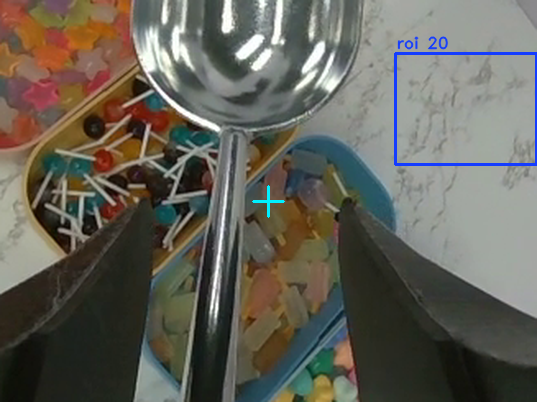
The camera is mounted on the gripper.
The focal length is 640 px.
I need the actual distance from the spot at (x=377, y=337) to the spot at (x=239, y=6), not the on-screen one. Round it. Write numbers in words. three inches
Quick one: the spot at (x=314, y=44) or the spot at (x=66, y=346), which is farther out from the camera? the spot at (x=314, y=44)
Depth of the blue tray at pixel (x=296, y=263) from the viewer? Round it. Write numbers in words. seventeen inches
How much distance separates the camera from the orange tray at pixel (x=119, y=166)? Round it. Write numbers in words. sixteen inches
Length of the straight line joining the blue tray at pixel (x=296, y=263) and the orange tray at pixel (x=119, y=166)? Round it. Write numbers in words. five inches
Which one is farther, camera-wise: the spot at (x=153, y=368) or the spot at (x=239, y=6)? the spot at (x=153, y=368)
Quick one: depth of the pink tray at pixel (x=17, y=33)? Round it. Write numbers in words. fifteen inches
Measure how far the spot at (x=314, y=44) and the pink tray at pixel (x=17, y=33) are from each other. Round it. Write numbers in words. twelve inches
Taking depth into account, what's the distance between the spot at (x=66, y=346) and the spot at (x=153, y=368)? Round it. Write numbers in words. fourteen inches
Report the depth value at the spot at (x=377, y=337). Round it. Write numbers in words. four inches
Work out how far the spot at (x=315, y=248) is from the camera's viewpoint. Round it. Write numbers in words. eighteen inches
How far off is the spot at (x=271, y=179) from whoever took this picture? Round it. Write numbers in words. seventeen inches
